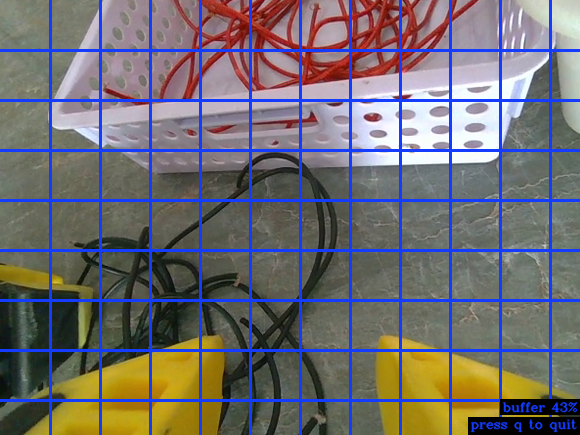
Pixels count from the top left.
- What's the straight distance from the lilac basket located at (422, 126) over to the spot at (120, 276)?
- 8.5 inches
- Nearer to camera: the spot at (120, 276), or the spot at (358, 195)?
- the spot at (358, 195)
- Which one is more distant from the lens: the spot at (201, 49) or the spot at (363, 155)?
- the spot at (201, 49)
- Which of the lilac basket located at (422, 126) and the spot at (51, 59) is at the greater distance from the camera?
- the spot at (51, 59)
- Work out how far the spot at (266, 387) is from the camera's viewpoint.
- 7.8 inches
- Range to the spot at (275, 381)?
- 7.5 inches
